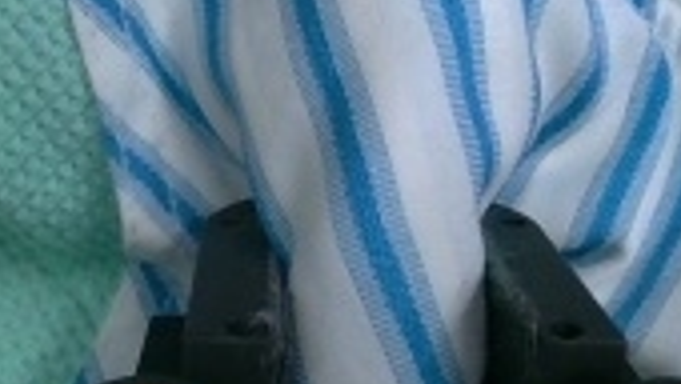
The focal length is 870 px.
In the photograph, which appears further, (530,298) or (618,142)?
(618,142)

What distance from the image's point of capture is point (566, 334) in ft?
0.247

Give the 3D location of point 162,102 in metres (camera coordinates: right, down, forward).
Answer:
(-0.020, -0.010, 0.096)

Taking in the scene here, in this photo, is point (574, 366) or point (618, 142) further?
point (618, 142)

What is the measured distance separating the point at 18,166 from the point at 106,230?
0.012 metres

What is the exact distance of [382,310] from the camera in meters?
0.083

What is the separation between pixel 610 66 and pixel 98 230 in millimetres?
60

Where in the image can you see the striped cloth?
(442, 38)

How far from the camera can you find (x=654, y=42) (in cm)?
10.1

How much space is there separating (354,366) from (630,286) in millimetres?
36

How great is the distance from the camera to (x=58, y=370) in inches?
3.60

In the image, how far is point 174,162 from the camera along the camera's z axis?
3.79 inches

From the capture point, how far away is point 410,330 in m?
0.083

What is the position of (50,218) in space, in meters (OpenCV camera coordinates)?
(-0.032, 0.003, 0.093)

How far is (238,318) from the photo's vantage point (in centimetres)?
7.6

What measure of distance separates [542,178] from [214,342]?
0.146 feet

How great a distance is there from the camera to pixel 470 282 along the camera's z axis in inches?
3.36
